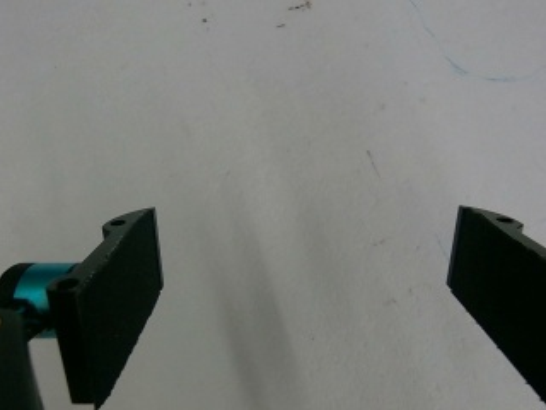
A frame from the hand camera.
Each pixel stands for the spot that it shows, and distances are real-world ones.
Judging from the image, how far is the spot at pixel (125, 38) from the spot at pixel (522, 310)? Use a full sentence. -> The distance separating the spot at pixel (125, 38) and the spot at pixel (522, 310) is roughly 20.8 cm.
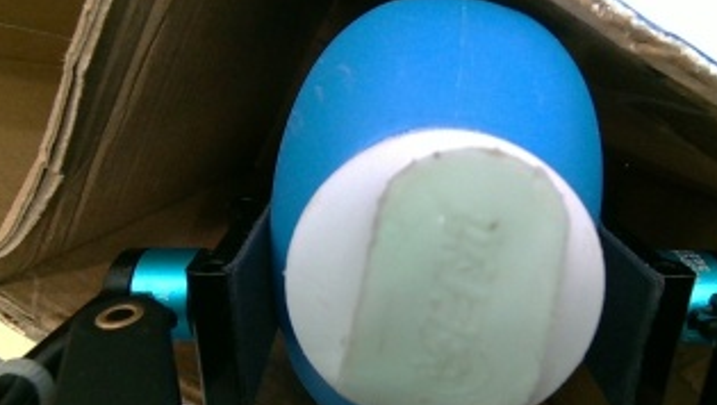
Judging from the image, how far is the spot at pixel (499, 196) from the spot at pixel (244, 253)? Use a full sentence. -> The distance separating the spot at pixel (499, 196) and the spot at pixel (244, 253) is roughly 4.2 cm.
